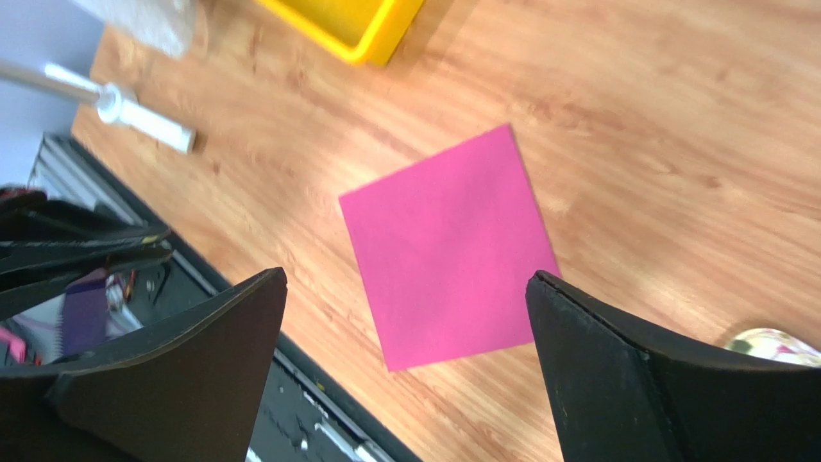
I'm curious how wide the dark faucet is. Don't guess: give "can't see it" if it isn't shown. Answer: can't see it
Ignore everything else; how wide is the napkin? Don't guess: give "can't see it" if it isn't shown. Answer: 199 millimeters
